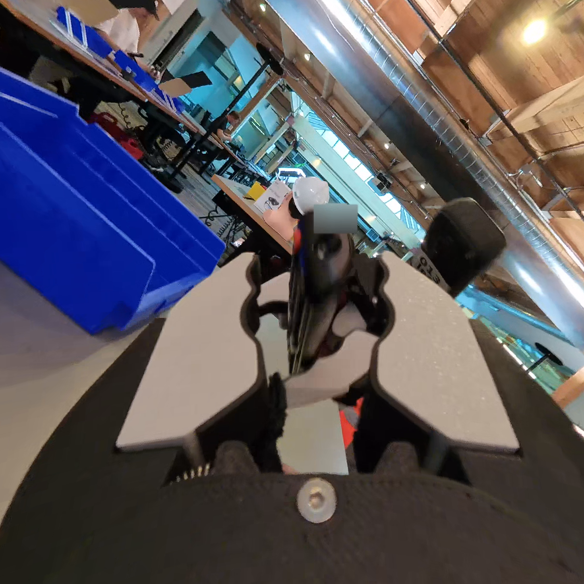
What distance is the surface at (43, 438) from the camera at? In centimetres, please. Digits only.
23
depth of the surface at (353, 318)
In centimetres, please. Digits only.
24
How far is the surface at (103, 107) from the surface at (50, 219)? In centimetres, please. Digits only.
469
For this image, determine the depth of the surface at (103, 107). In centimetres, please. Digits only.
393
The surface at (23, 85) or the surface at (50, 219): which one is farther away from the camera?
surface at (23, 85)
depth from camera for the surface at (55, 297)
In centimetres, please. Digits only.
31
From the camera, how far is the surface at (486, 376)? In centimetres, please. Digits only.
7
